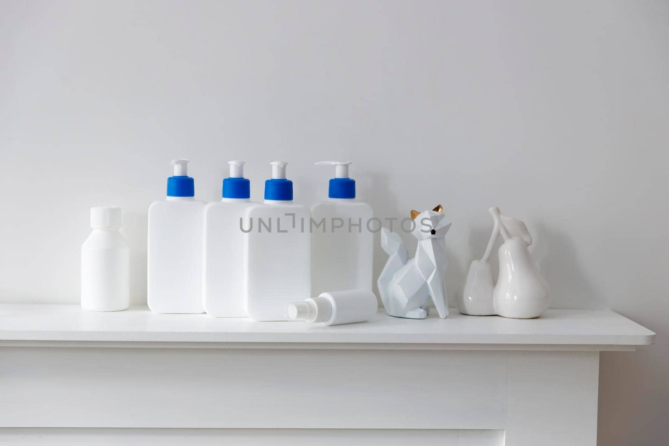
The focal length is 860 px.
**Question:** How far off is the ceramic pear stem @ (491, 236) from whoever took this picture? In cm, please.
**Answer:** 110.5 centimeters.

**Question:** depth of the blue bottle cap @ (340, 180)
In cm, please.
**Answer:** 107.5 centimeters.

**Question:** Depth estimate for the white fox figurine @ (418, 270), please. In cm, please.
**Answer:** 105.4 centimeters.

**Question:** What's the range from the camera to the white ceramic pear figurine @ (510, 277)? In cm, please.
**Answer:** 106.5 centimeters.

